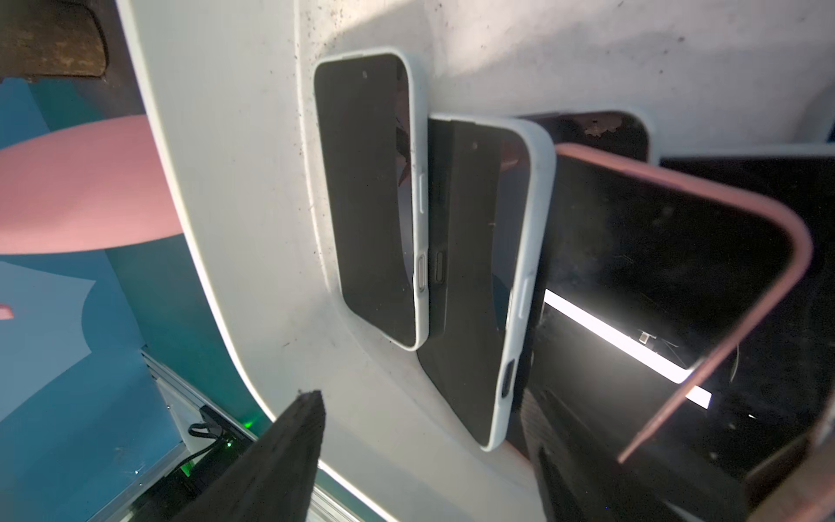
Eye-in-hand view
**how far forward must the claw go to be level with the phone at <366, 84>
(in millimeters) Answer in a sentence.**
In the pointing direction, the distance still to close between the jaws and the phone at <366, 84> is 79 millimeters.

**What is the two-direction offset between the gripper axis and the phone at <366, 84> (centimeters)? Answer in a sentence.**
The sideways and vertical offset from the gripper's axis to the phone at <366, 84> is 2.7 centimeters left and 9.1 centimeters up.

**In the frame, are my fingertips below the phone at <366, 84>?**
Yes.

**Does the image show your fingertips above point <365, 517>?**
Yes.

